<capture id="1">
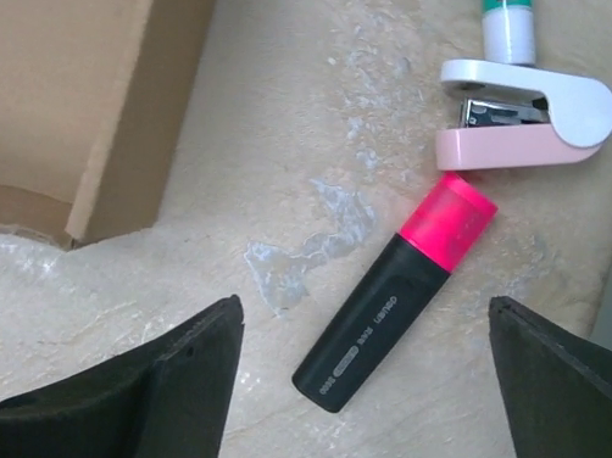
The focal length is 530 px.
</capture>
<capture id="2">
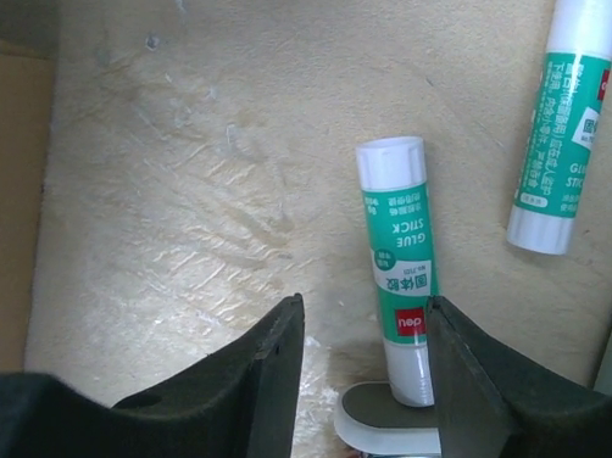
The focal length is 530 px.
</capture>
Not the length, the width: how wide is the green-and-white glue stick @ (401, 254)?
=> 0.7 inches
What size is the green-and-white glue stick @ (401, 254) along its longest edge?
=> 3.3 inches
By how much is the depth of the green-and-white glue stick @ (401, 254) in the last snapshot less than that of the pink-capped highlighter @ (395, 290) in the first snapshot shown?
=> 2.1 inches
